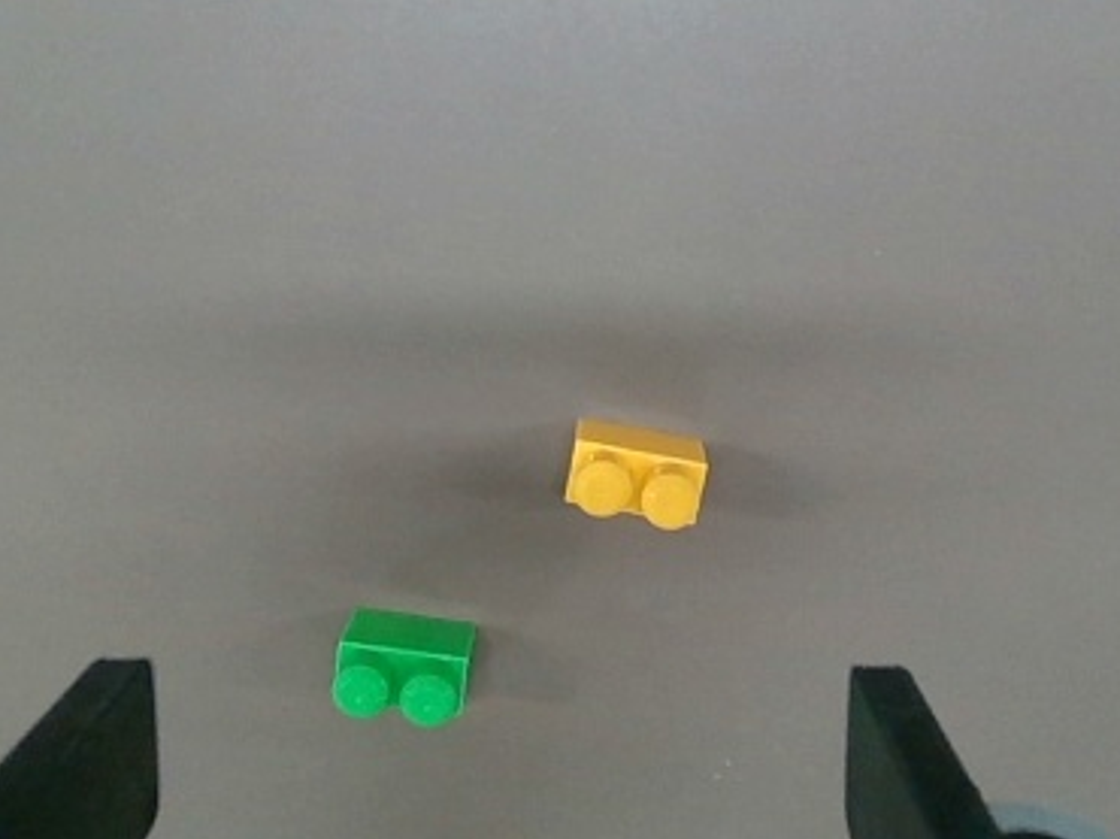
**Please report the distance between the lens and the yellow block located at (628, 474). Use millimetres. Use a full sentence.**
Along the camera's viewing axis, the yellow block located at (628, 474) is 539 millimetres out.

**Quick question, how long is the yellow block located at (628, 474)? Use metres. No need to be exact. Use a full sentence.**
Judging from the image, the yellow block located at (628, 474) is about 0.06 metres long.

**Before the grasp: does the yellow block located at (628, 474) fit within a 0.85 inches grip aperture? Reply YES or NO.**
NO

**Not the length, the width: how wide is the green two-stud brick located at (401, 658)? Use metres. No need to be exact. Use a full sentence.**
The estimated width of the green two-stud brick located at (401, 658) is 0.06 metres.

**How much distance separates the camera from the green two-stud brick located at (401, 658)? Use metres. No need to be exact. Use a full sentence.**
The green two-stud brick located at (401, 658) sits 0.56 metres from the camera.

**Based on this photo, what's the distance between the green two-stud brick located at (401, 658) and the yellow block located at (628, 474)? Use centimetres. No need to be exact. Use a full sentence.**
The straight-line distance between the green two-stud brick located at (401, 658) and the yellow block located at (628, 474) is 14 centimetres.

